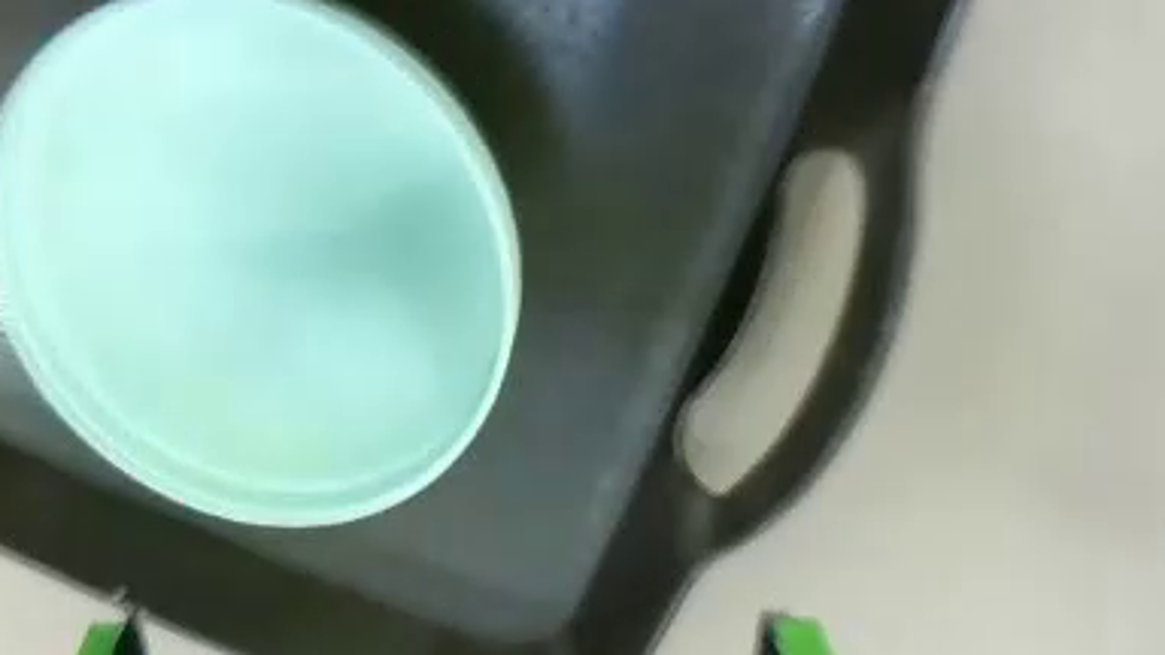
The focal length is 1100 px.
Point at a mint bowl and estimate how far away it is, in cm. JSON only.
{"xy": [256, 244], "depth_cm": 26.0}
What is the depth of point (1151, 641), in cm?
26.0
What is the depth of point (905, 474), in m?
0.258
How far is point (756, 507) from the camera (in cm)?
23.5
